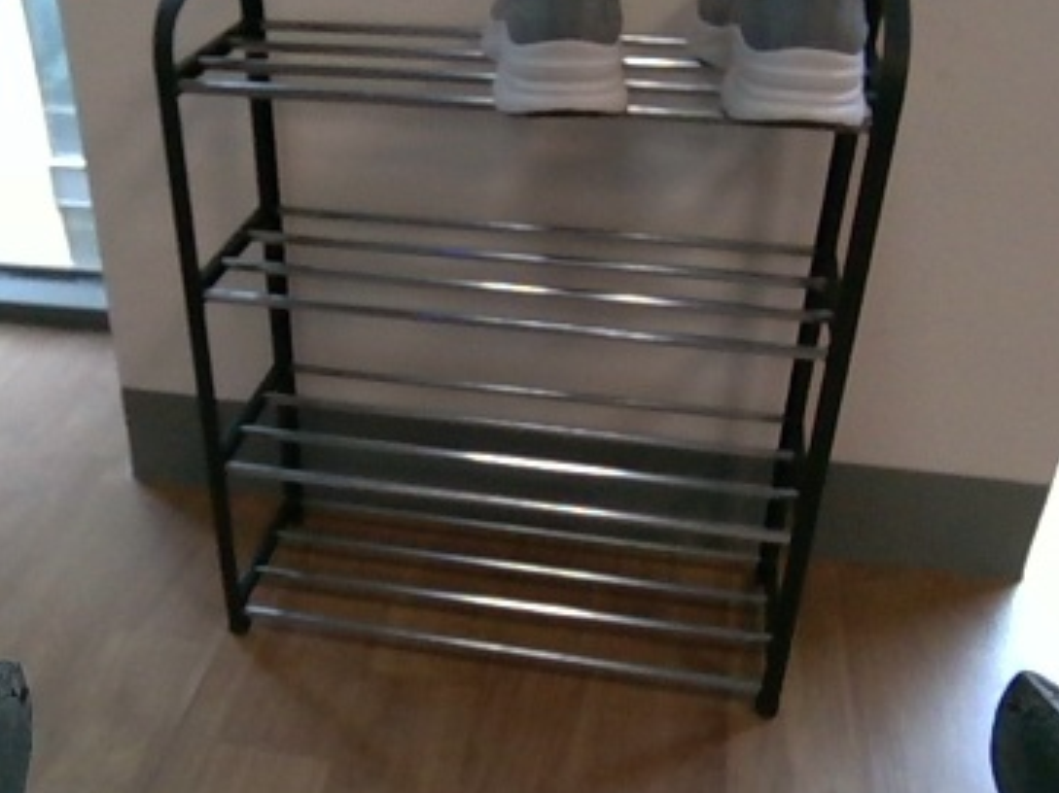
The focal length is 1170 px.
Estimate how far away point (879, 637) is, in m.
0.991
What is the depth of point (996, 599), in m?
1.038
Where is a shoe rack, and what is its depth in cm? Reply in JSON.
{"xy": [523, 546], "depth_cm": 112.0}
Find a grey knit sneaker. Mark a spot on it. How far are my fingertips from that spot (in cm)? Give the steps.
Where the fingertips would meet: at (509, 703), depth ≈ 10.0 cm
Grey knit sneaker: at (555, 21), depth ≈ 63.9 cm
Forward = object depth - fingertip depth = 63.9 - 10.0 = 53.9 cm
Right of the fingertips ≈ 6.8 cm
Down from the fingertips ≈ -25.5 cm
Total distance = √(forward² + right² + down²) = √(53.9² + 6.8² + (-25.5)²) = 60.0 cm
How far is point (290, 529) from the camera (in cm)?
112.7
